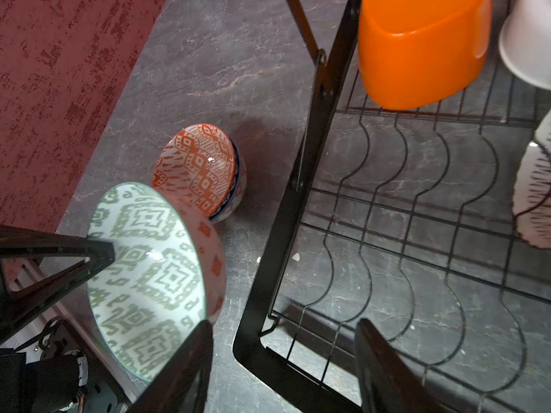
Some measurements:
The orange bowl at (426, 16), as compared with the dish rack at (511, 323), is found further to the left in the image.
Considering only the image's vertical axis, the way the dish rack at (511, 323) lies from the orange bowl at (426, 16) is down.
